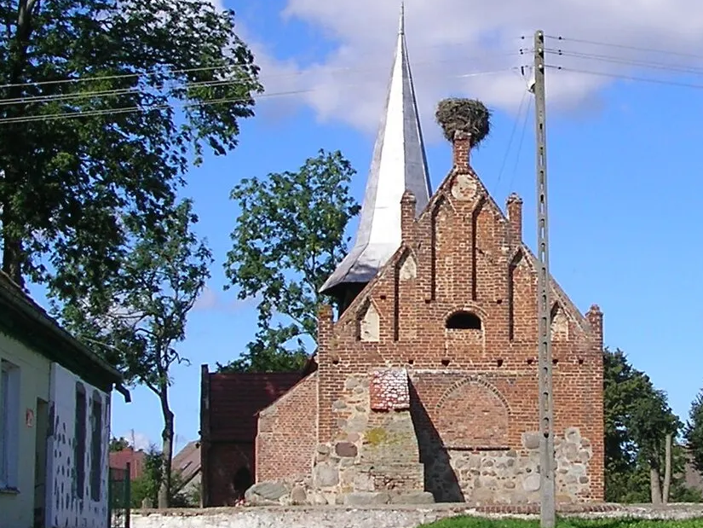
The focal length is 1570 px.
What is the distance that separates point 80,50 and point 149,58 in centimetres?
178

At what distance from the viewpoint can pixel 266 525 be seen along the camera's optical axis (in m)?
32.4

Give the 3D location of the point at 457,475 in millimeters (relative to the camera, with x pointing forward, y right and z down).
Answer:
(41557, 2806, 5598)

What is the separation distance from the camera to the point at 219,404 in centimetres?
5166

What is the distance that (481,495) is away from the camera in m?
41.2

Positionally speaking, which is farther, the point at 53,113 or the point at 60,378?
the point at 53,113

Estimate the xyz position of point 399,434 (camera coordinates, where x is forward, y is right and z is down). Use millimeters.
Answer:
(38440, 1180, 4159)

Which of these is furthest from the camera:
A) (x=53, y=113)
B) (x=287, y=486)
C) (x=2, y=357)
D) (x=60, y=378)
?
(x=287, y=486)

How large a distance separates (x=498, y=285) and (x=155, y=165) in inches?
446

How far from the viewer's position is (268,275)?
206 feet

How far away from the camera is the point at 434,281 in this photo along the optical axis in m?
42.2

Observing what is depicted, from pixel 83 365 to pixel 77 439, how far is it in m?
1.39

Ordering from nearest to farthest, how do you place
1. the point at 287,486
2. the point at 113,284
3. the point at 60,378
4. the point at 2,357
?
the point at 2,357 → the point at 60,378 → the point at 287,486 → the point at 113,284

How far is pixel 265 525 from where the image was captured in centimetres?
3240

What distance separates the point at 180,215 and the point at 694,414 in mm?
44797

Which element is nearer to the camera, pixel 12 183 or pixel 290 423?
pixel 12 183

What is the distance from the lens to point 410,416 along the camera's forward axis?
39.0 metres

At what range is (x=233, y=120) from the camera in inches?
1407

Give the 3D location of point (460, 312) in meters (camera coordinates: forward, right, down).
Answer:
(42.20, 2.94, 1.31)

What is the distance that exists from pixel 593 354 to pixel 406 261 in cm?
564

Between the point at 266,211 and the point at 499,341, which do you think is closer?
the point at 499,341

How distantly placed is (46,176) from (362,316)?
448 inches

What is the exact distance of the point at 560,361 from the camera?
41.3 m
